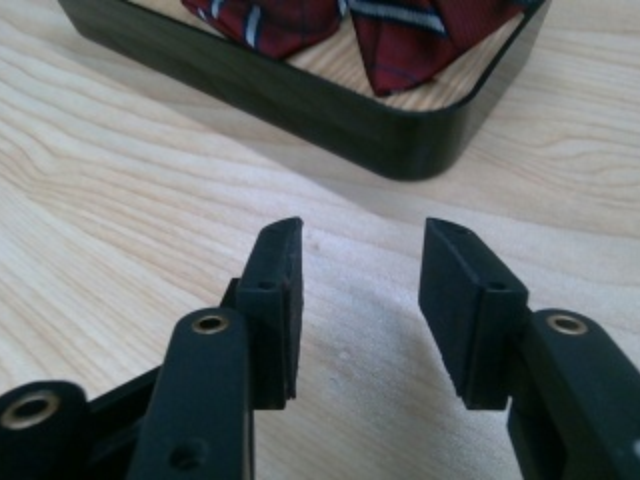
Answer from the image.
Please compute the straight-line distance between the spot at pixel (425, 329) and the spot at pixel (105, 69). (Unit: millimeters)
around 173 millimetres

Report the point-to-point distance between the spot at pixel (483, 319) and the spot at pixel (235, 71). (Unit: millimeters)
around 119 millimetres

I'd like to know which is nearer the camera: the spot at pixel (11, 149) or the spot at pixel (483, 319).
the spot at pixel (483, 319)

Please identify which of the spot at pixel (209, 263) and the spot at pixel (105, 69) is nearest the camera.
the spot at pixel (209, 263)

Of the spot at pixel (471, 441) and the spot at pixel (235, 71), which lies nearer to the camera?
the spot at pixel (471, 441)

Compute the norm of the vector from the spot at pixel (11, 149) to the spot at pixel (209, 263). (Unit: millimeters)
around 102 millimetres

